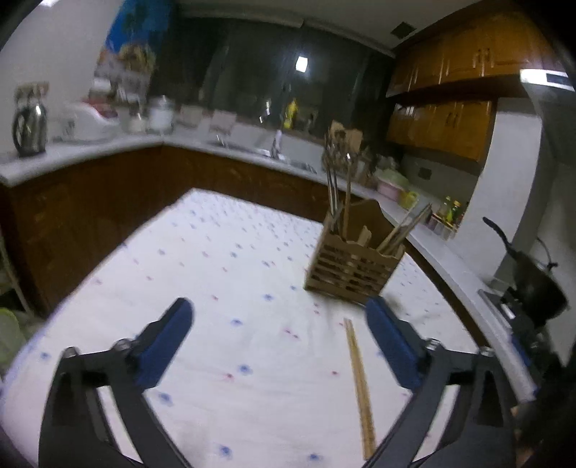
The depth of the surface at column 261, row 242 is 50.7 cm.
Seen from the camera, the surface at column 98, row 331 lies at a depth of 18.2 cm.
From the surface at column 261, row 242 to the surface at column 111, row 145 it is 98.3 cm.
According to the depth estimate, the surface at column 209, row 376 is 19.9 cm from the camera.
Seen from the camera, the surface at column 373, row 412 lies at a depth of 19.1 cm.
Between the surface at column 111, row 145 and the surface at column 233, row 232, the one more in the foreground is the surface at column 233, row 232.
